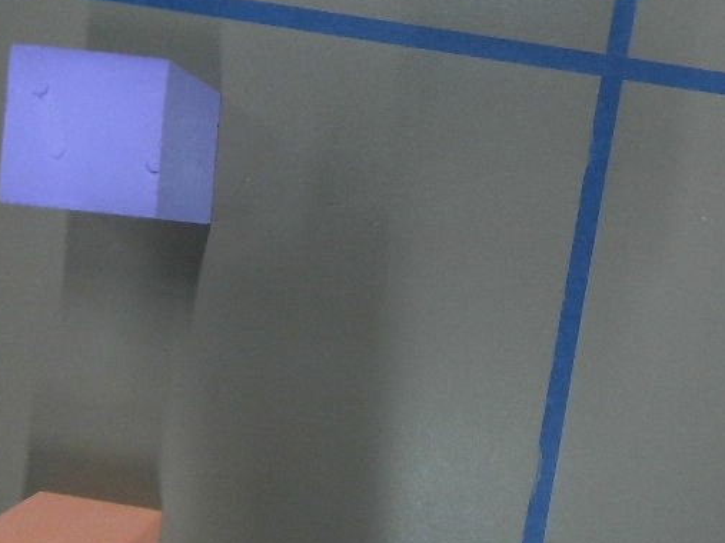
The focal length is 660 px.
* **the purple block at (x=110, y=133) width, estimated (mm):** 60
